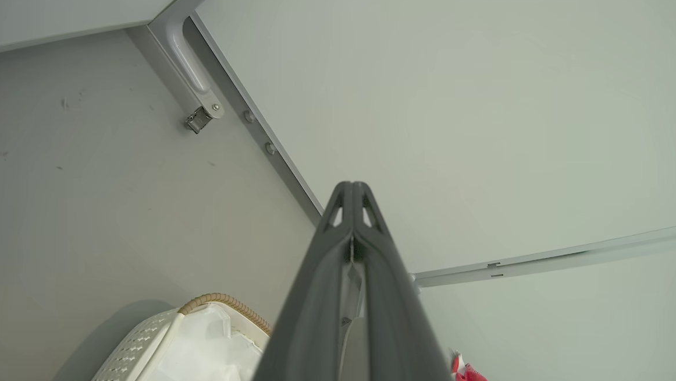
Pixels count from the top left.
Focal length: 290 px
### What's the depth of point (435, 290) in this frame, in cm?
97.2 cm

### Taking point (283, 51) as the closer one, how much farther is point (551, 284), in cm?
31.9 cm

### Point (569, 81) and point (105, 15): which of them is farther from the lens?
point (569, 81)

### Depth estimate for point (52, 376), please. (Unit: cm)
31.7 cm

